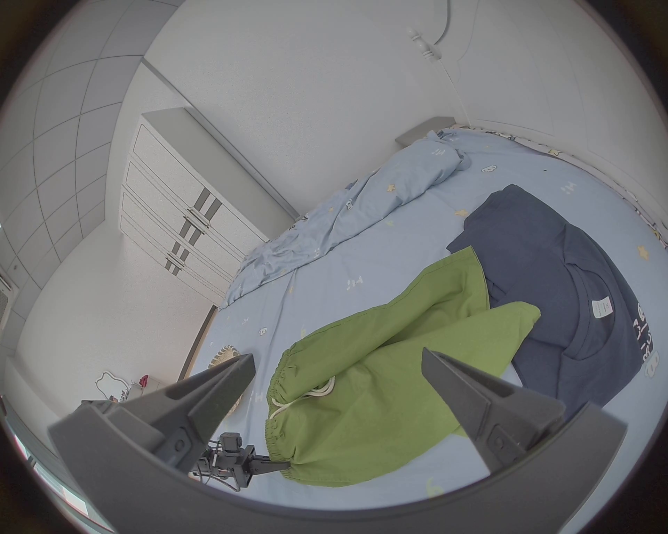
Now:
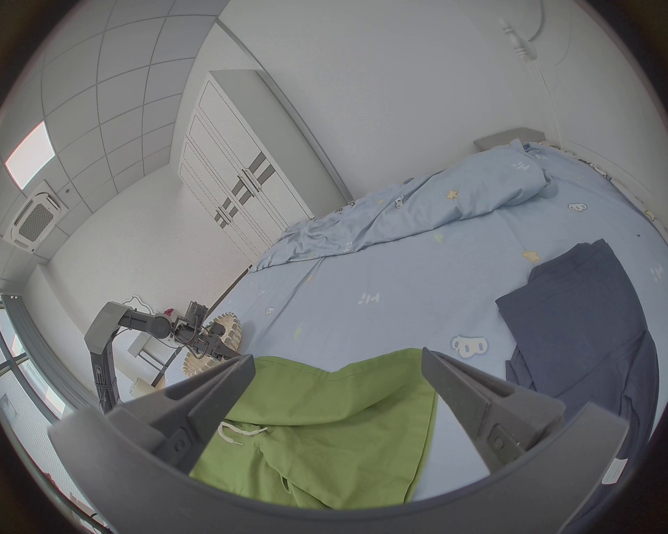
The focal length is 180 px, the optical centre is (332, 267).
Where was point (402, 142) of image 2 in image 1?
[333, 154]
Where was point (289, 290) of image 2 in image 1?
[275, 307]
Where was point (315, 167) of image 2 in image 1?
[257, 193]
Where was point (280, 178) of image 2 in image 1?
[228, 210]
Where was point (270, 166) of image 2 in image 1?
[216, 200]
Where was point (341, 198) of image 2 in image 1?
[288, 217]
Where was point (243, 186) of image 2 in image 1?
[191, 225]
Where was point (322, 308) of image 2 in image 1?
[316, 306]
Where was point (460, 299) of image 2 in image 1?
[422, 256]
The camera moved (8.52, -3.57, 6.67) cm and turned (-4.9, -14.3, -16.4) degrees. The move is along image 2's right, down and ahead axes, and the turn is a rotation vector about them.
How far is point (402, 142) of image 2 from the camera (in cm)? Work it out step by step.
Match in image 1: (333, 154)
Lens distortion: too large to triangulate
Depth ≈ 113.2 cm
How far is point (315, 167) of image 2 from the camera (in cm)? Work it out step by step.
Match in image 1: (257, 193)
Lens distortion: too large to triangulate
Depth ≈ 144.7 cm
